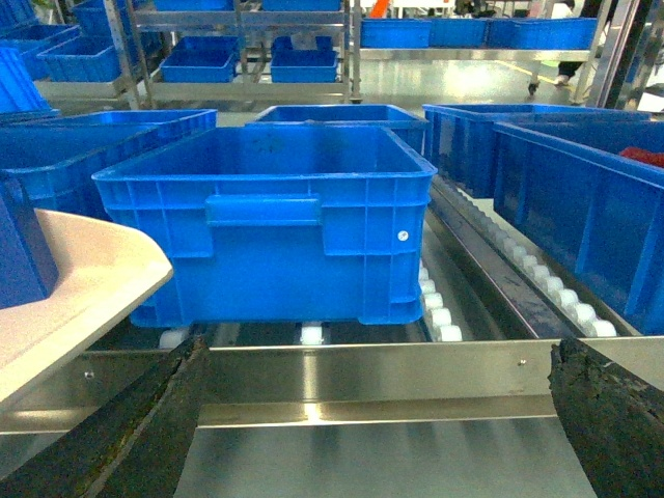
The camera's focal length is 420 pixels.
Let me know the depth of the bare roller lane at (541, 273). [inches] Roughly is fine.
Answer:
About 22 inches
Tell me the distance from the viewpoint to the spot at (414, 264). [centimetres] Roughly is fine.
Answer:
About 42 centimetres
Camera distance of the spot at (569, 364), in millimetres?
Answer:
About 91 millimetres
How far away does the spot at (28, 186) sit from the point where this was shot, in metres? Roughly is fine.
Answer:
About 0.42 metres
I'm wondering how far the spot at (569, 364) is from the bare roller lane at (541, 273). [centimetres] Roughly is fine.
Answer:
About 53 centimetres
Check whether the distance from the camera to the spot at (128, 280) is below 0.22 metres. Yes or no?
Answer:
No
